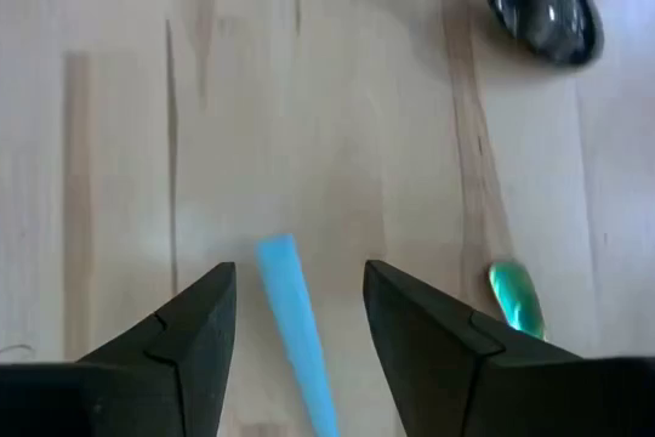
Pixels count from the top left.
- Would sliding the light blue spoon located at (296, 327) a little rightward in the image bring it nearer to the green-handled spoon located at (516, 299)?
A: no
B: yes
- B
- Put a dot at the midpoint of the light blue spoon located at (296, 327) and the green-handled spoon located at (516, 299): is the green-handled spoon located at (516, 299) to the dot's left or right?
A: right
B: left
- A
